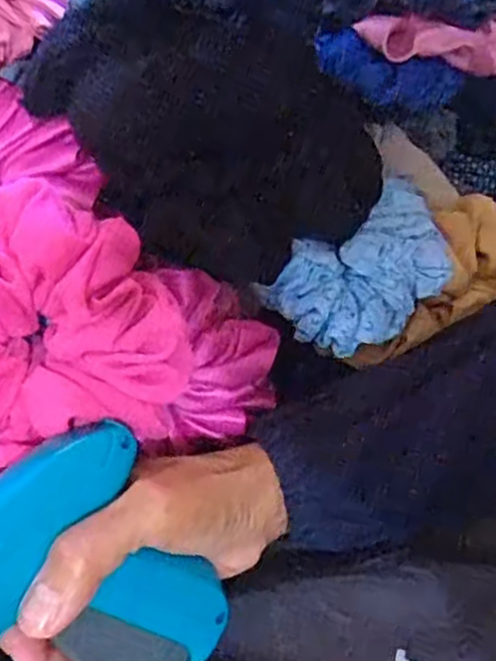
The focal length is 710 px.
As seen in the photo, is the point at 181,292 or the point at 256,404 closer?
the point at 181,292

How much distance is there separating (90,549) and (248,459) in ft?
0.27

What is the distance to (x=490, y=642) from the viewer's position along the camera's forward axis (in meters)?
0.32

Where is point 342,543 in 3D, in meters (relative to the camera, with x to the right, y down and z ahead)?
(0.045, 0.101, 0.342)

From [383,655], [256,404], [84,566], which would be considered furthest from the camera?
[256,404]

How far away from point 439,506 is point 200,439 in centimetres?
12.0

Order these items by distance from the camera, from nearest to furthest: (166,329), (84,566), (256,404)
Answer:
1. (84,566)
2. (166,329)
3. (256,404)

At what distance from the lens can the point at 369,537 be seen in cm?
34.4

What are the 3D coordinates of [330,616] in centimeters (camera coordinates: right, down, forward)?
(3.7, 12.8, 32.5)

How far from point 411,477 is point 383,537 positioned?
31 millimetres

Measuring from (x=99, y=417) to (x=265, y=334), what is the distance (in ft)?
0.31

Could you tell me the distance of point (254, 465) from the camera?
30.8cm

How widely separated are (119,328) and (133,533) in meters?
0.08

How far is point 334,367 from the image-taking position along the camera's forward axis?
355 millimetres

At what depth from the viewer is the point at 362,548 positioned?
1.119ft

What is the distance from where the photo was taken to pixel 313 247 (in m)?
0.35

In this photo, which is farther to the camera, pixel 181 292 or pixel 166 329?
pixel 181 292

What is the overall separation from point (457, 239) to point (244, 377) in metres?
0.14

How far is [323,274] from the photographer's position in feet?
1.12

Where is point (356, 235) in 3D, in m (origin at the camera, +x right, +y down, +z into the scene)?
(0.054, -0.048, 0.351)

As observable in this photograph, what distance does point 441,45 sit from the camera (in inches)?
14.47

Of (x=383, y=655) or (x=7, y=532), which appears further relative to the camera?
(x=383, y=655)

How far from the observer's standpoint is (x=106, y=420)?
11.37 inches
